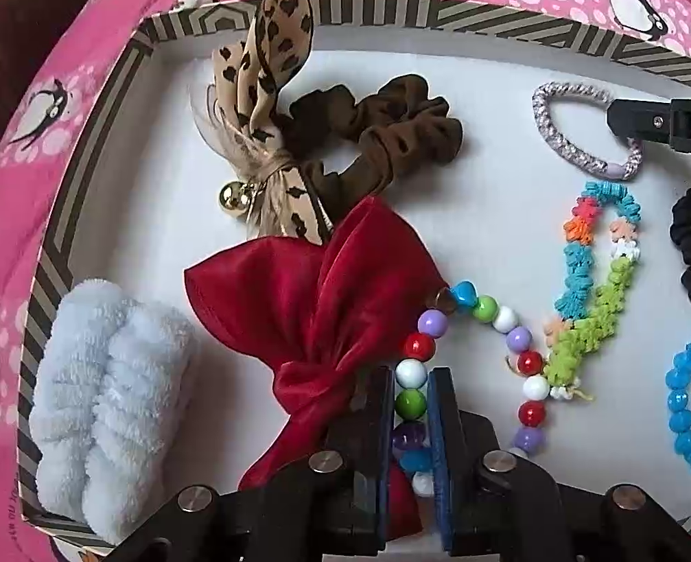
Input: Is pixel (630, 281) less than 13 inches from the camera?
Output: Yes
Input: Is pixel (665, 334) less than 2.8 inches from the camera?
Output: No
Input: Is pixel (279, 440) less than 6.8 inches from the camera?
Output: Yes
Input: Is pixel (613, 299) less than 8.2 inches from the camera?
Output: Yes
Input: Is pixel (473, 324) less than 4 inches from the camera?
Output: No
